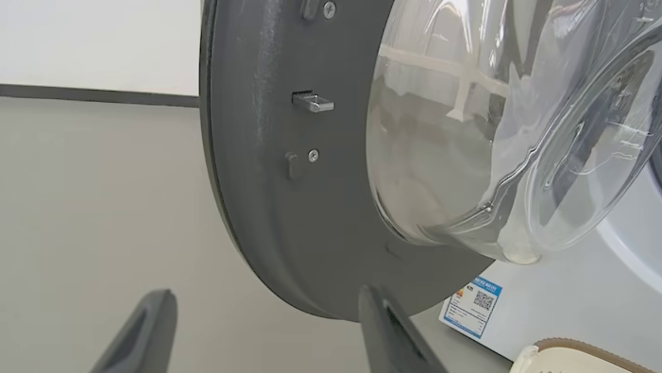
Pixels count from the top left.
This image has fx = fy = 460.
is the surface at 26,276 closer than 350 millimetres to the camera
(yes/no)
no
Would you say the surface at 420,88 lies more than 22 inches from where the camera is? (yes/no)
no
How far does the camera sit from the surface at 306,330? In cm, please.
It's 69.4 centimetres away.
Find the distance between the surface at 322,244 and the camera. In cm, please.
29.0 centimetres or so.
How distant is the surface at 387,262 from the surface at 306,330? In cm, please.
It comes to 38.6 centimetres.
